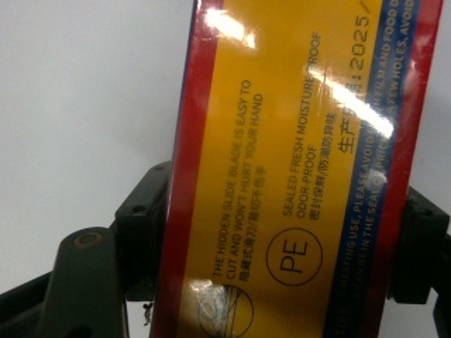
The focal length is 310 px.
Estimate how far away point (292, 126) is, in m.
0.062
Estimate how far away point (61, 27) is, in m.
0.128
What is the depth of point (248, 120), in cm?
6.2
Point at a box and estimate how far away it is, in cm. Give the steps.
Location: (289, 141)
Edge pixels: (174, 153), (408, 183)
Span in the image = sqrt((408 - 174)**2 + (183 - 153)**2) = 236 px
Real span ~ 4.9 cm
Distance from the camera = focal length * real span / span in the image = 310 * 4.9 / 236 = 6.4 cm
